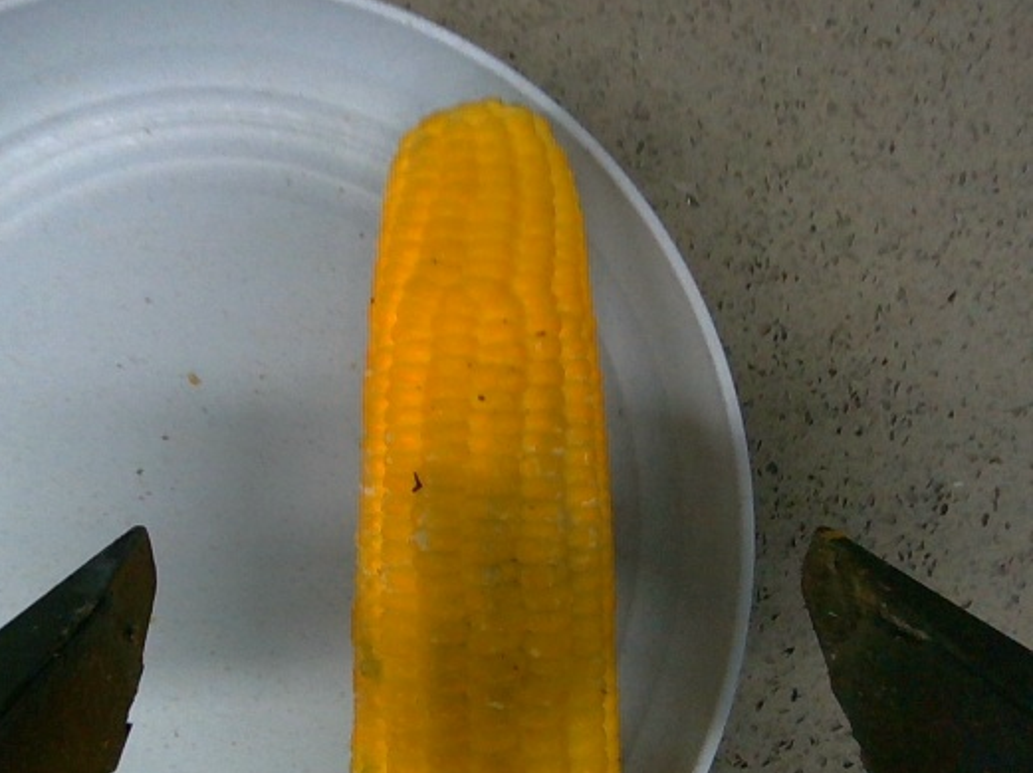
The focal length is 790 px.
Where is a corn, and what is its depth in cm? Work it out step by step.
Pixel: (484, 573)
Edges: (363, 468), (607, 468)
Size in pixels = 607 - 363 = 244 px
True size ~ 4.3 cm
Depth = focal length * true size / size in pixels = 790 * 4.3 / 244 = 13.9 cm
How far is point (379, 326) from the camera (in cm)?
14.5
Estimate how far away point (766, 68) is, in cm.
20.0
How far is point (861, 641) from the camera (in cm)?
9.0
